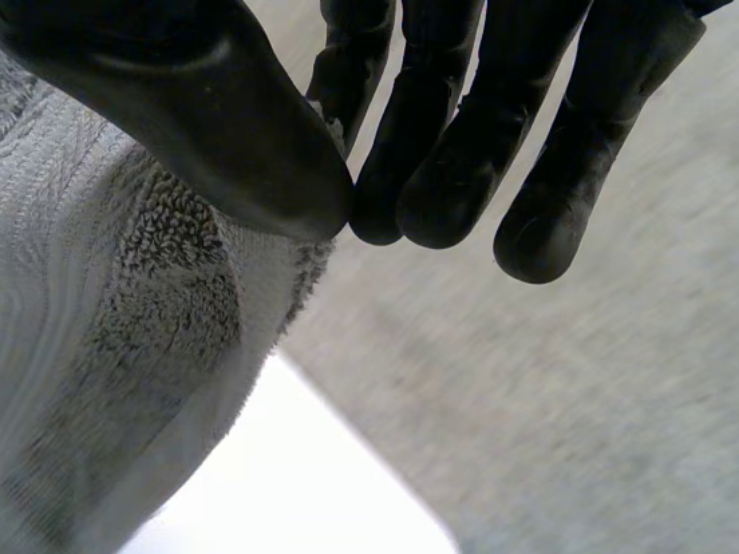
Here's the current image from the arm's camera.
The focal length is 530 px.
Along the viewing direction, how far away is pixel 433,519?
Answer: From where the picture was taken, pixel 433,519 is about 75.1 centimeters away.
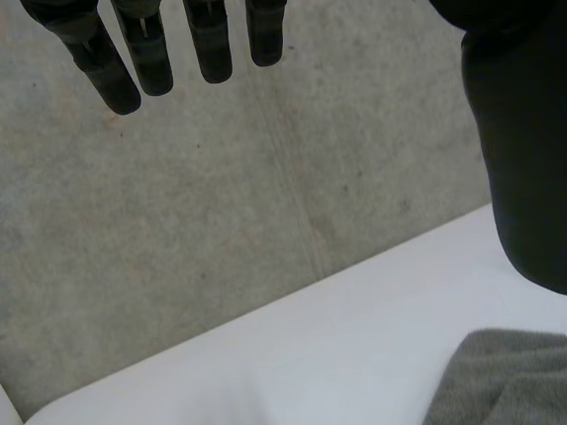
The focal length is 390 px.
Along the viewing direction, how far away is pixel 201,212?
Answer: From where the picture was taken, pixel 201,212 is about 66.9 centimeters away.
